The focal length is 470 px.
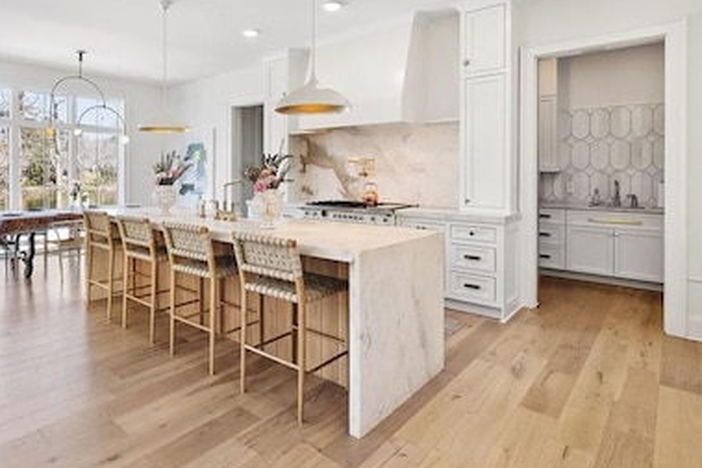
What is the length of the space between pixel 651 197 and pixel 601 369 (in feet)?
10.3

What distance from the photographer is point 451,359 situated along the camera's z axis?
330 cm

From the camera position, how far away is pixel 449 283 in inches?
176

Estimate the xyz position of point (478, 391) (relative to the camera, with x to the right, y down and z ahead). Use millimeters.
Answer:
(655, 848, 2882)

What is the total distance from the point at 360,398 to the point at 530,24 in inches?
141

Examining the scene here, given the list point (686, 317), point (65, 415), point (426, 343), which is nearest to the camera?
point (65, 415)

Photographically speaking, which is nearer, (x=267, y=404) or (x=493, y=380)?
(x=267, y=404)

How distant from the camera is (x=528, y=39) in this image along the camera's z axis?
433cm

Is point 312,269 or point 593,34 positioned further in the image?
point 593,34

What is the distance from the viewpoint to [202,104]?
7017mm

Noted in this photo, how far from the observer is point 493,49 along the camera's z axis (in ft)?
13.9

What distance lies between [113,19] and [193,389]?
12.0 ft

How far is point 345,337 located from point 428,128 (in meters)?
3.05

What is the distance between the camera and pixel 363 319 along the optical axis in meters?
2.33

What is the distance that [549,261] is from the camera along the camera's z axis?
5855 mm

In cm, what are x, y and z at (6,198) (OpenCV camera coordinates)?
(-479, -47, 571)

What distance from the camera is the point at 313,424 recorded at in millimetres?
2387

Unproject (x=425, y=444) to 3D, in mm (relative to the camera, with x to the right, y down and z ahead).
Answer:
(293, 930, 2314)

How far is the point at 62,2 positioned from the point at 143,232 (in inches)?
92.1

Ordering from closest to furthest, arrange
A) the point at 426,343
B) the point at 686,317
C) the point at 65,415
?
the point at 65,415, the point at 426,343, the point at 686,317

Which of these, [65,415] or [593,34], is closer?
[65,415]

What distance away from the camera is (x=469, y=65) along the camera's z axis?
4.36 m

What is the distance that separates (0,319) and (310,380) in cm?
263
